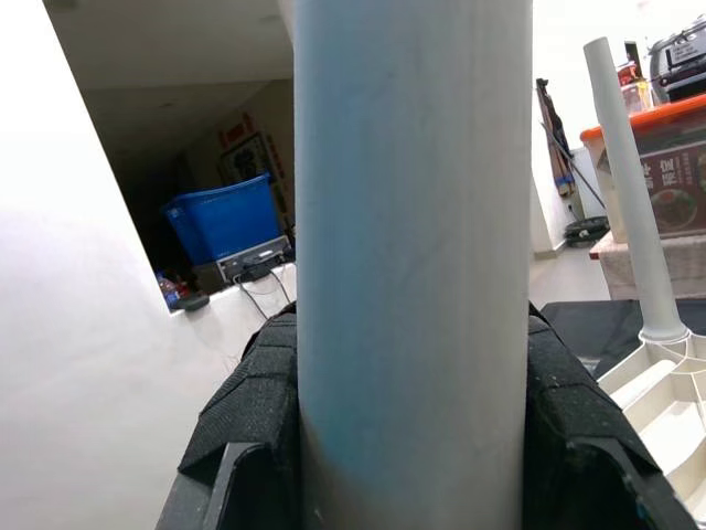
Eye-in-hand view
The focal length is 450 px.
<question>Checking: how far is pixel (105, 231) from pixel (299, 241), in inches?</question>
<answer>roughly 38.1 in</answer>
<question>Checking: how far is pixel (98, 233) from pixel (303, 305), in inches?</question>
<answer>roughly 38.0 in</answer>
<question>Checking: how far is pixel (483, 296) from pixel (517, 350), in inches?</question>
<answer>roughly 0.4 in</answer>
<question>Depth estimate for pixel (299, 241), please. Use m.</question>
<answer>Estimated at 0.066 m.</answer>
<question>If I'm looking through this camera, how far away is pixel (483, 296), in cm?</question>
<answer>5.8 cm or so.</answer>
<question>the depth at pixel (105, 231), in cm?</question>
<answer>It's about 89.7 cm away.</answer>
